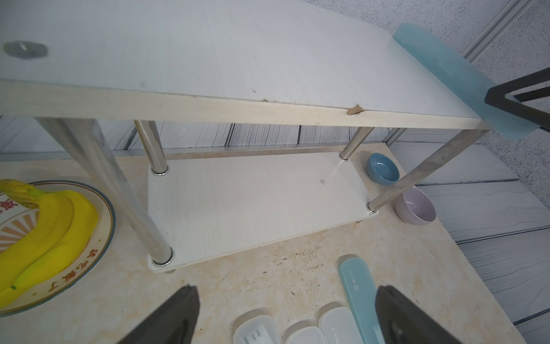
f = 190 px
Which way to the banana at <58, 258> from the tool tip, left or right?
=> left
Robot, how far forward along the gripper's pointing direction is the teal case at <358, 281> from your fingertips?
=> 0.228 metres
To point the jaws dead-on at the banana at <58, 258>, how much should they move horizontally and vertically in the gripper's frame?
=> 0.311 metres to the left, then 0.120 metres down
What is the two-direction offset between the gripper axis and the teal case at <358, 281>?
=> 0.170 metres to the right, then 0.290 metres down
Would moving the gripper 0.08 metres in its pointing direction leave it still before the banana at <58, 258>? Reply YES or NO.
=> YES
